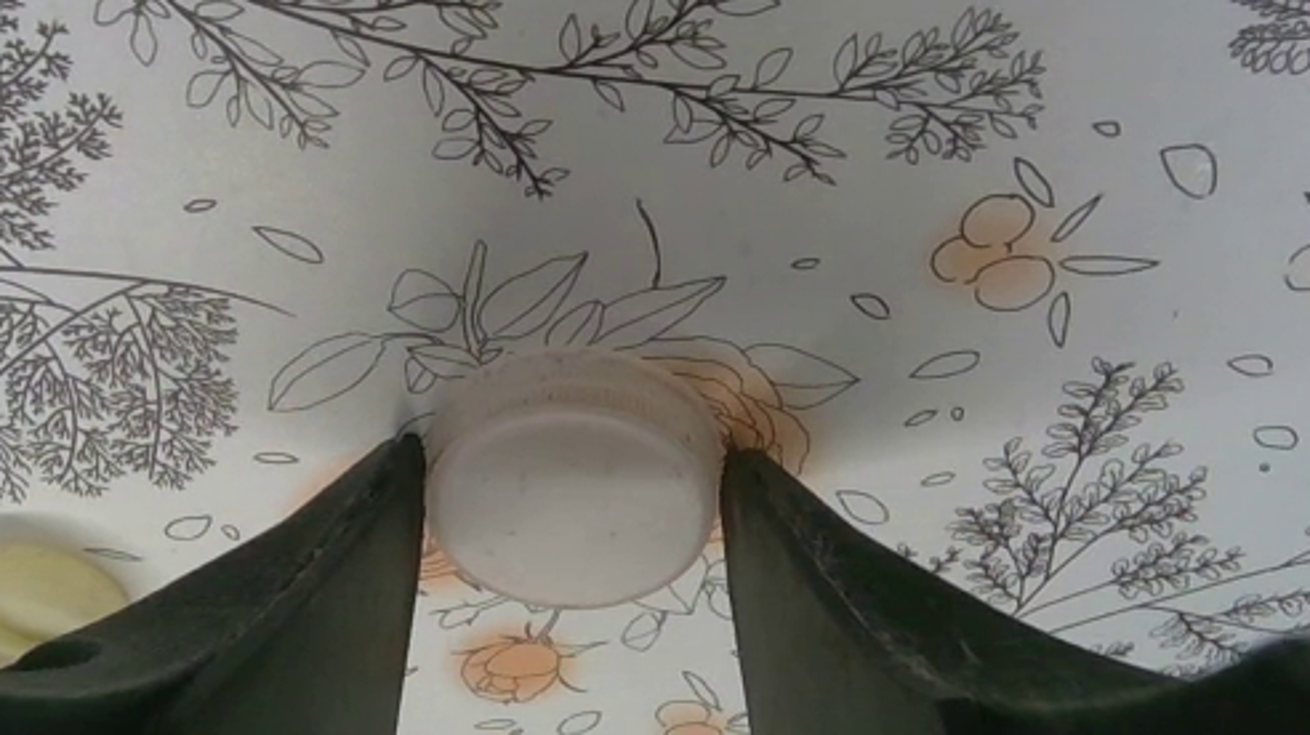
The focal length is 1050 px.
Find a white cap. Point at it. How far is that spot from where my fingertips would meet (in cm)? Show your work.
Where the fingertips would meet: pixel (570, 466), depth ≈ 14.9 cm
White cap: pixel (579, 499), depth ≈ 13.7 cm
Ahead = object depth − fingertip depth = 13.7 − 14.9 = -1.2 cm
Right of the fingertips ≈ 0.1 cm
Down from the fingertips ≈ 0.3 cm
Straight-line distance = √(ahead² + right² + down²) = √((-1.2)² + 0.1² + 0.3²) = 1.2 cm
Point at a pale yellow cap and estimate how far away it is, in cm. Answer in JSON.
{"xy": [6, 605], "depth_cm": 16.8}
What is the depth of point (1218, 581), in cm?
16.3
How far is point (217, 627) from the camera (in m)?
0.081
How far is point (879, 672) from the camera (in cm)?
7.2
